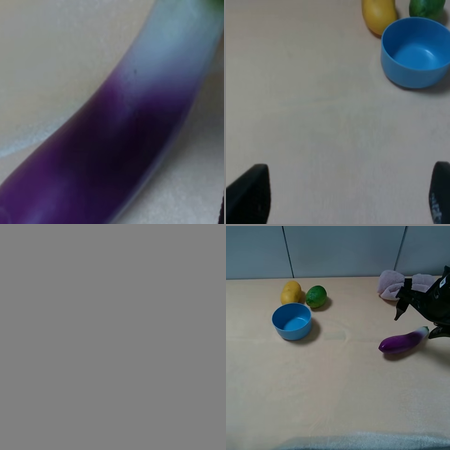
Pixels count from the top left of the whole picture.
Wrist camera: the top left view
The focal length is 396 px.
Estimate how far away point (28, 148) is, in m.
0.22
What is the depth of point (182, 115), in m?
0.17
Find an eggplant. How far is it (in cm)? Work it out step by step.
Position in the image: (108, 143)
Edges: (85, 103), (158, 161)
Size in pixels = √((158 − 85)² + (161 − 103)²) = 93 px
Actual size ≈ 4.0 cm
Distance = focal length × actual size ÷ size in pixels = 396 × 4.0 ÷ 93 = 17.0 cm
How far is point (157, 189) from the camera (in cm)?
20.8
